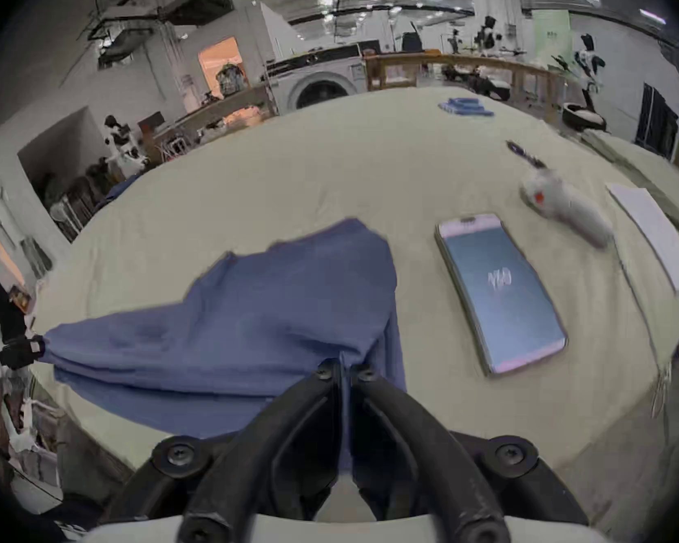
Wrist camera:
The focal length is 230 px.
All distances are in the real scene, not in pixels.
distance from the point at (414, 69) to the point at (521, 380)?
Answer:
2.754 m
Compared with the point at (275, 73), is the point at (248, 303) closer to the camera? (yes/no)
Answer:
yes
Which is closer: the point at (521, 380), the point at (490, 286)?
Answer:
the point at (521, 380)
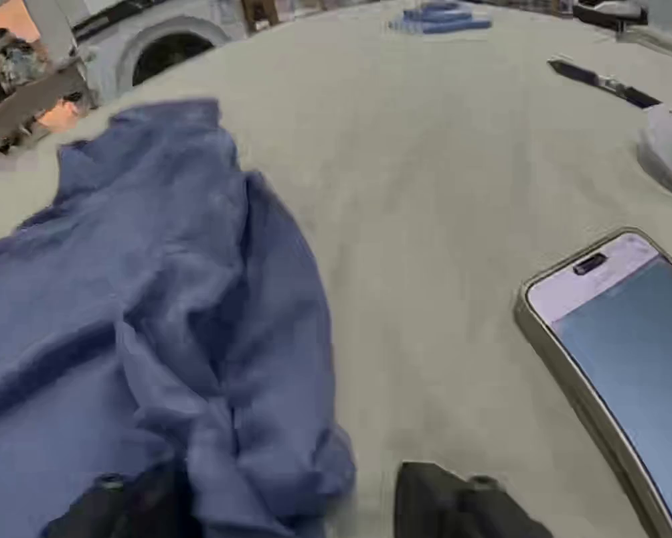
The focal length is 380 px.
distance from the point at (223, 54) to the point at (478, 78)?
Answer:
0.622 m
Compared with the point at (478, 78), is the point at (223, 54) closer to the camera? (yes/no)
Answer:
no
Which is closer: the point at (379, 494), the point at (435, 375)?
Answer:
the point at (379, 494)
